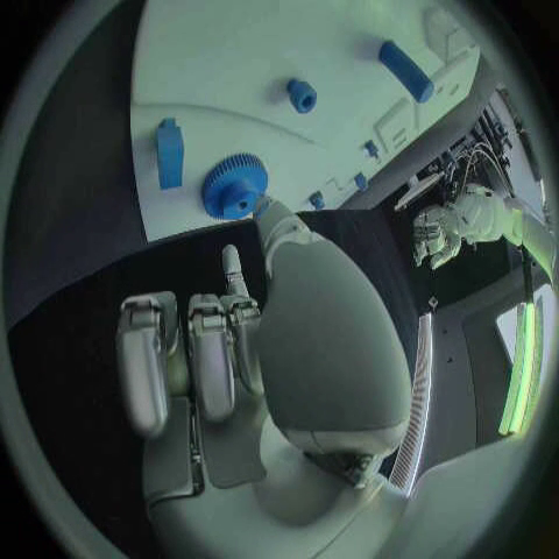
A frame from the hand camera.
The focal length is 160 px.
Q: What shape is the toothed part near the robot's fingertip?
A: It is round, with teeth around its edge and a raised hub in the middle.
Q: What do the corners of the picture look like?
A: They are dark, because the lens gives a round view with blacked-out corners.
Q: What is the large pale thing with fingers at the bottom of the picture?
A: It is a robotic hand.
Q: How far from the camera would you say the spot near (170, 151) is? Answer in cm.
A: I'd estimate 5.2 cm.
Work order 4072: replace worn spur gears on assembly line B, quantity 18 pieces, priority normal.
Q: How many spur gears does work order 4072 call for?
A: 18 pieces
